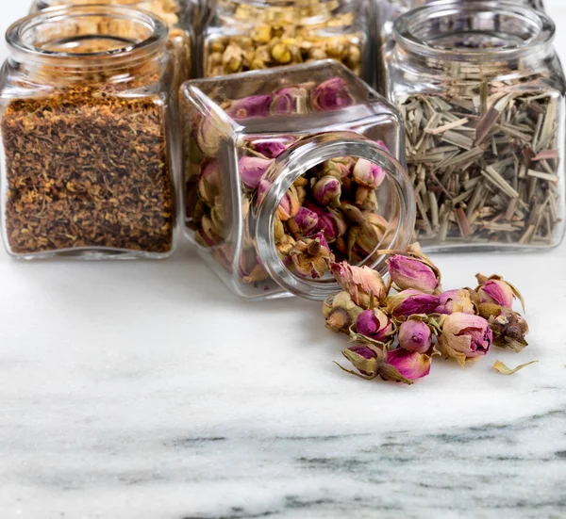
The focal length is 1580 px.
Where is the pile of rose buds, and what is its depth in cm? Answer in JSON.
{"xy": [419, 317], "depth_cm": 42.1}
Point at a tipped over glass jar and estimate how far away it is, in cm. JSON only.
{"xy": [293, 177], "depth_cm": 43.5}
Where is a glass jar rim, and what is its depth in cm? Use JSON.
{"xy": [303, 165], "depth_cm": 43.5}
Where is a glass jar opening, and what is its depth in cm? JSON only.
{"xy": [327, 215], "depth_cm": 44.8}
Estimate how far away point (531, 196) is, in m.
0.47
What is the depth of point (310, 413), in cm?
41.1
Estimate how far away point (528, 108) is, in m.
0.46
